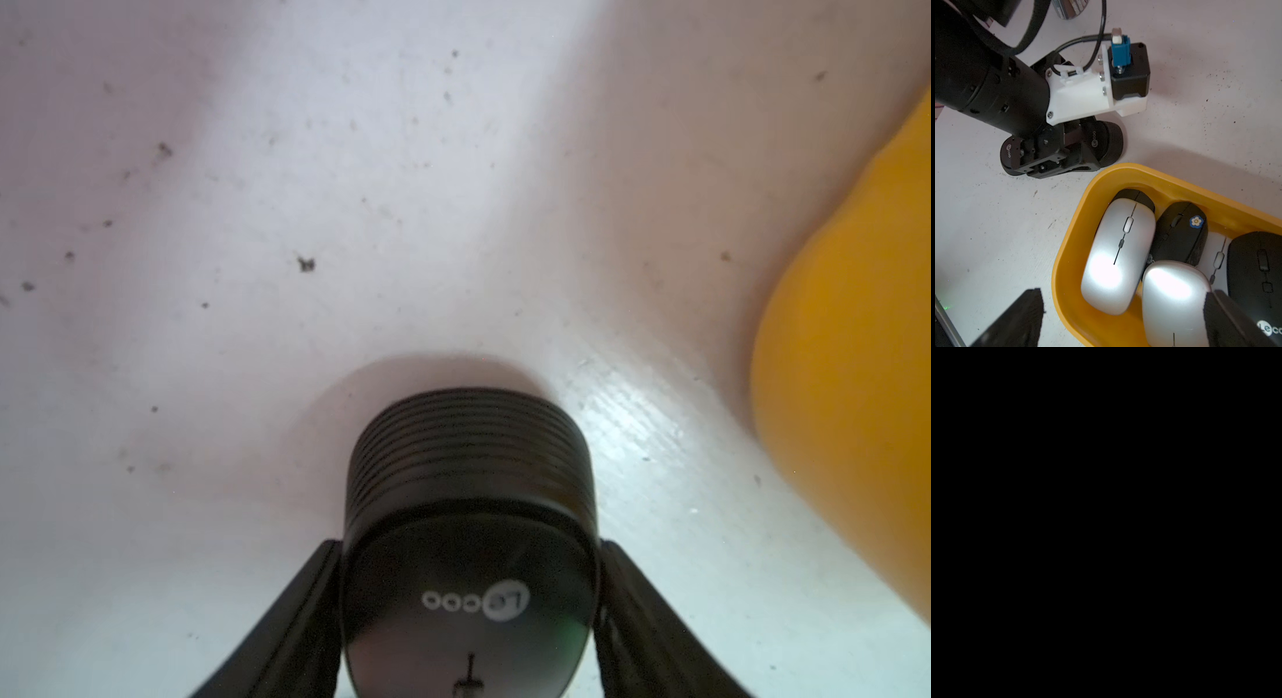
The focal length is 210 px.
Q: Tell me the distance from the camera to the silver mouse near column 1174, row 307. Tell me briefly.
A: Its depth is about 6.7 inches.
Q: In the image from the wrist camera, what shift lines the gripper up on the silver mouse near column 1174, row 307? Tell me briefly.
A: Slide 1.5 inches right and 2.9 inches down.
